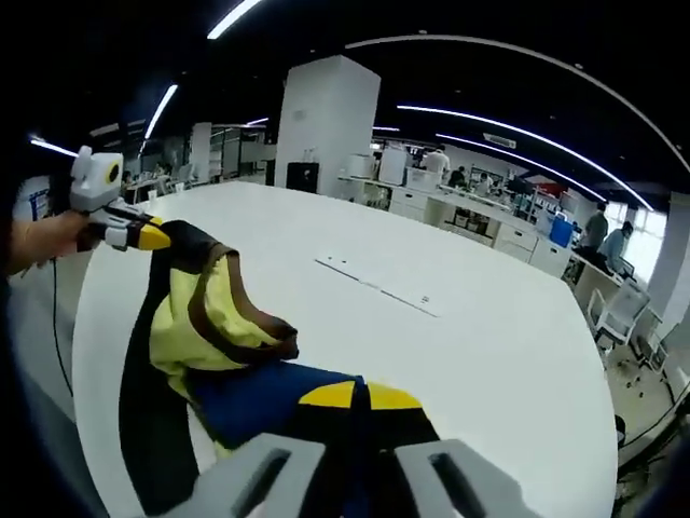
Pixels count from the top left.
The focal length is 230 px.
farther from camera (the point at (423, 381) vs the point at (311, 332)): point at (311, 332)
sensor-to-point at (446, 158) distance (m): 3.67
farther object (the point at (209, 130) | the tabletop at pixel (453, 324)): point at (209, 130)
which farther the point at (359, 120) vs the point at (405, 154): point at (359, 120)
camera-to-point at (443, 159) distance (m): 3.63
